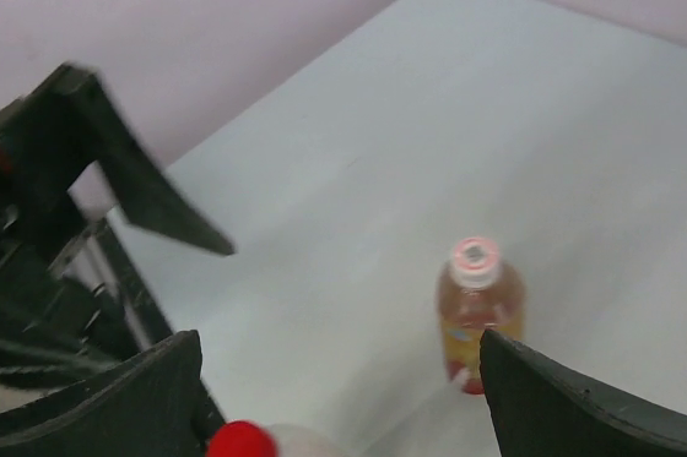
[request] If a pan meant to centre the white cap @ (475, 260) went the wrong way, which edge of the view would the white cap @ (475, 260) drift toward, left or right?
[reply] Right
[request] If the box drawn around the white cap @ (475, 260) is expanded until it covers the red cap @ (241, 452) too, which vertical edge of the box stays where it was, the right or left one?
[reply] Right
